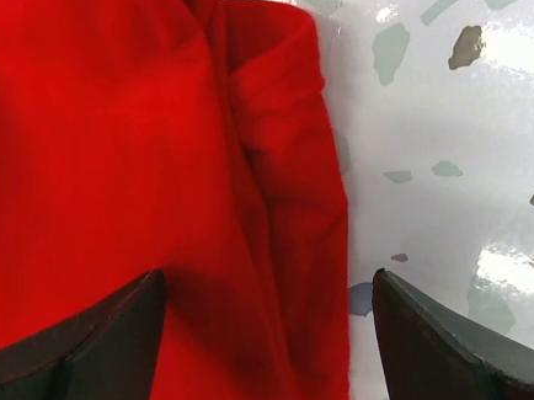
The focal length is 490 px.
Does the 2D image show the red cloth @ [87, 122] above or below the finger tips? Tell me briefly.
In the 2D image, the red cloth @ [87, 122] is above the finger tips.
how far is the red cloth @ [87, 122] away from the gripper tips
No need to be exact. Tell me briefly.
Estimated at 78 mm.
